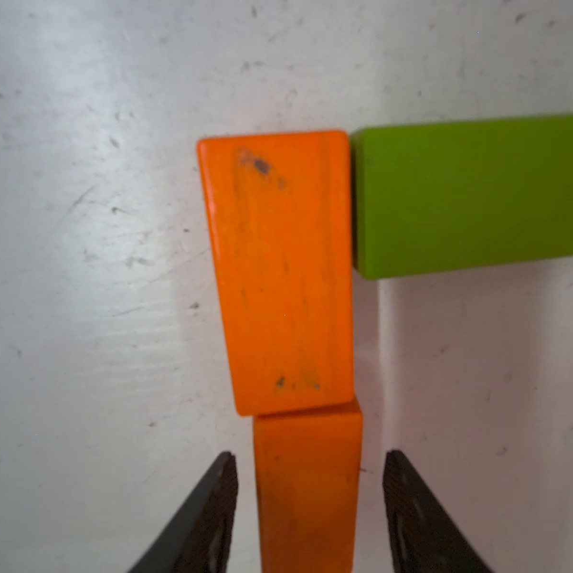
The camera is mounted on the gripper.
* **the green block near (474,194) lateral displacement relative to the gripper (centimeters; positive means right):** 3.4
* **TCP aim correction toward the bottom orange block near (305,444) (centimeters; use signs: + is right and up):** -0.3, 1.5
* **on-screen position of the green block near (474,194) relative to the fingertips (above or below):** above
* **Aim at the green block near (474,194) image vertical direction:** up
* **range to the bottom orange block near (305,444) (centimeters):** 8.4
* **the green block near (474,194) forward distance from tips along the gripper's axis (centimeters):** 0.8
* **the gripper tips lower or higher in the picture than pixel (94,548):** higher
